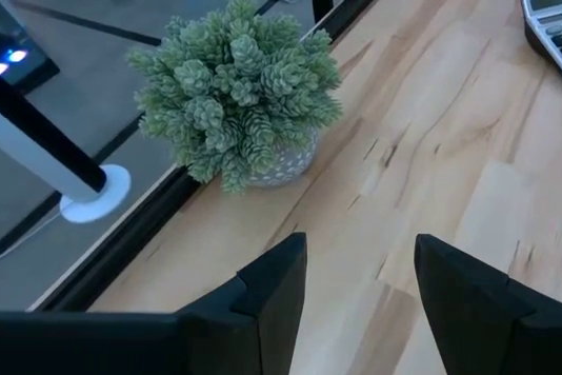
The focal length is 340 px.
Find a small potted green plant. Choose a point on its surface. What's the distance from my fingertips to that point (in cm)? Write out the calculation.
Where the fingertips would meet: at (364, 252), depth ≈ 11.0 cm
Small potted green plant: at (235, 99), depth ≈ 22.2 cm
Ahead = object depth - fingertip depth = 22.2 - 11.0 = 11.2 cm
Right of the fingertips ≈ -7.4 cm
Down from the fingertips ≈ -8.0 cm
Total distance = √(ahead² + right² + down²) = √(11.2² + (-7.4)² + (-8.0)²) = 15.6 cm
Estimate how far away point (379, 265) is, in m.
0.265
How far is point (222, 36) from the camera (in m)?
0.233
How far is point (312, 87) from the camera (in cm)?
23.9
